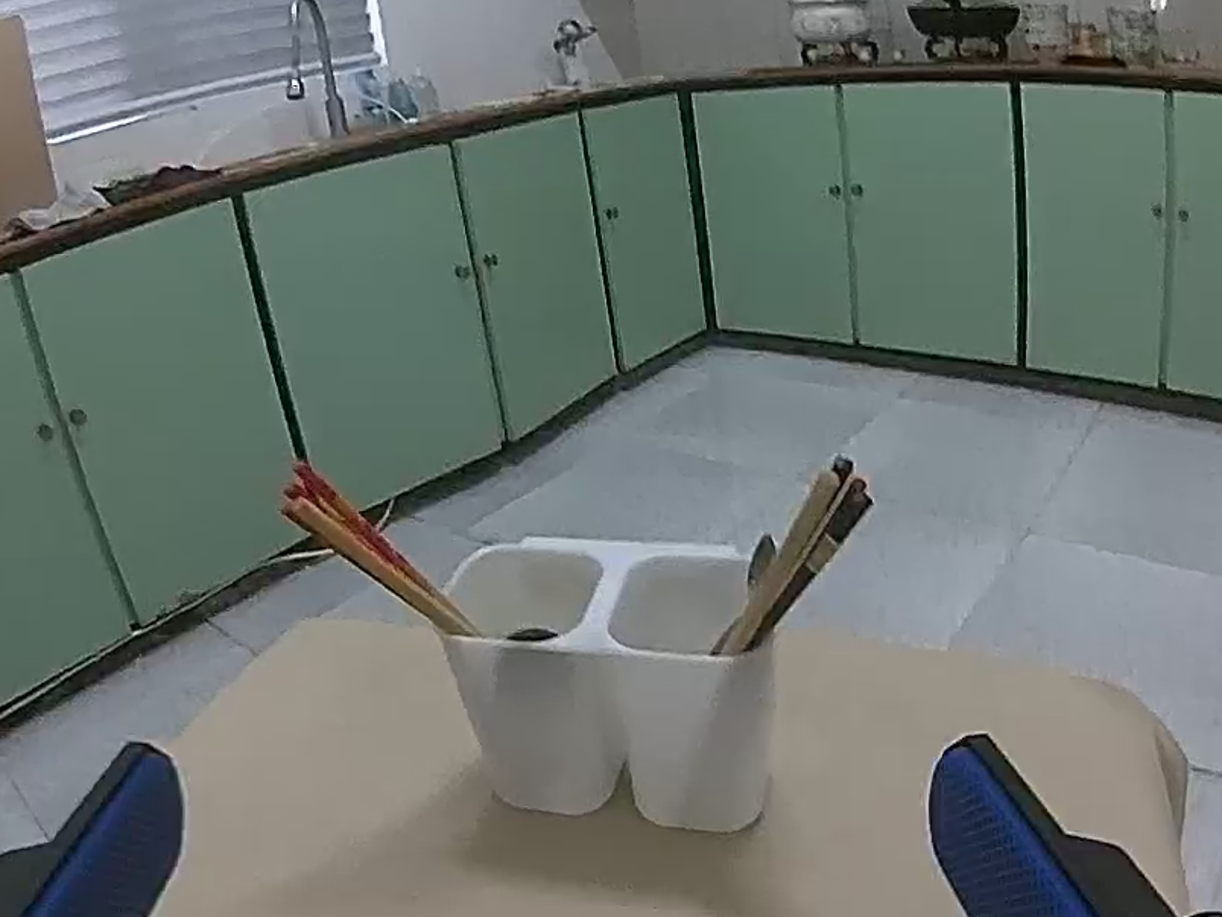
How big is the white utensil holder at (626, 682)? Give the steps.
True size ≈ 14.3 cm
Opposite edges: (453, 674), (773, 692)
Size in pixels = √((773 - 453)² + (692 - 674)²) = 321 px
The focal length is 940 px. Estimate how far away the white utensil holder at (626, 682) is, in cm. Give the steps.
Depth = focal length · true size / size in pixels = 940 · 14.3 / 321 = 41.9 cm
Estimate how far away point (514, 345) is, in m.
2.106
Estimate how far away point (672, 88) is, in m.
2.395
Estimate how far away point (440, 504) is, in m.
2.009
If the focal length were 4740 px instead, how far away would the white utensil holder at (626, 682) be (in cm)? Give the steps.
Depth = focal length · true size / size in pixels = 4740 · 14.3 / 321 = 211.2 cm
